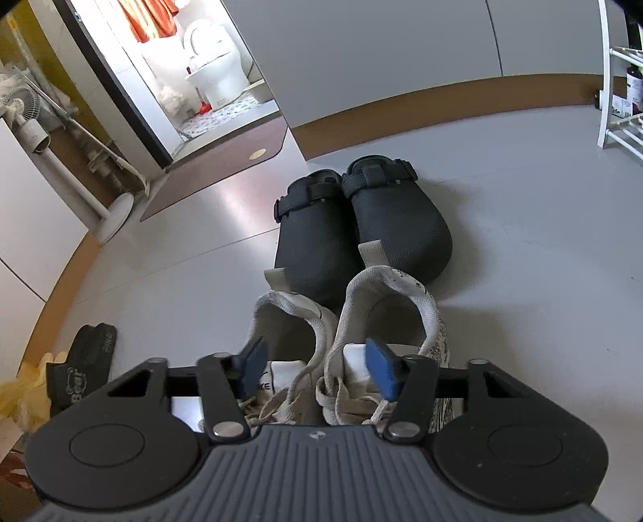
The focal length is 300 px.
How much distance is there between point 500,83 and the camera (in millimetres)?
468

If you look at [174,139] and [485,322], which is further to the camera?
[174,139]

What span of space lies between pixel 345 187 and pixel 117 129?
4.142 feet

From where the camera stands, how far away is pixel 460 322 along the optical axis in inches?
11.90

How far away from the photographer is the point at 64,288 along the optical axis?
0.800 metres

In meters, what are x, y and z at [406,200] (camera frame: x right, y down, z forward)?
(0.110, -0.095, 0.361)

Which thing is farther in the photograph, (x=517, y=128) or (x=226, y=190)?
(x=226, y=190)

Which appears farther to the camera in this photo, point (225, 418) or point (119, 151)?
point (119, 151)

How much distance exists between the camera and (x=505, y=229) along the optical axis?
34.7 cm

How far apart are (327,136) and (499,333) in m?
0.542

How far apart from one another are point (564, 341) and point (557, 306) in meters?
0.044

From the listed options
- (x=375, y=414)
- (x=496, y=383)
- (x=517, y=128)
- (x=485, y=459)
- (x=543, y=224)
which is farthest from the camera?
(x=517, y=128)

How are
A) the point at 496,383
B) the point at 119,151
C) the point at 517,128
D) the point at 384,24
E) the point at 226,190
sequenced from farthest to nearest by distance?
1. the point at 119,151
2. the point at 226,190
3. the point at 517,128
4. the point at 384,24
5. the point at 496,383

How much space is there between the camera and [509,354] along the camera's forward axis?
255mm

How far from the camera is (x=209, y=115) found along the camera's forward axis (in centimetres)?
204.4

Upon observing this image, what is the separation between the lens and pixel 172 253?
661 mm

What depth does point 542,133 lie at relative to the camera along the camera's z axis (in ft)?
1.425

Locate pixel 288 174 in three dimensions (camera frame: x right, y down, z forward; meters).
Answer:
(-0.074, -0.234, 0.668)

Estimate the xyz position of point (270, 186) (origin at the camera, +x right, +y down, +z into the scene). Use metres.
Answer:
(-0.114, -0.206, 0.665)

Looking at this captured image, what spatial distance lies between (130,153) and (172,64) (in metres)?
1.705

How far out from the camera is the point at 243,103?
1.727m

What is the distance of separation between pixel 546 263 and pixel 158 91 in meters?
3.051

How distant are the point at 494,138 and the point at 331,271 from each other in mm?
451
